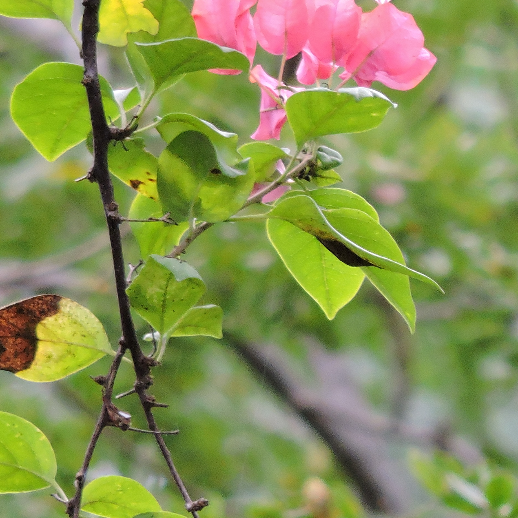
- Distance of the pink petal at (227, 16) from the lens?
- 44 cm, roughly.
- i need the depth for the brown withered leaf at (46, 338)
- Approximately 42 cm.
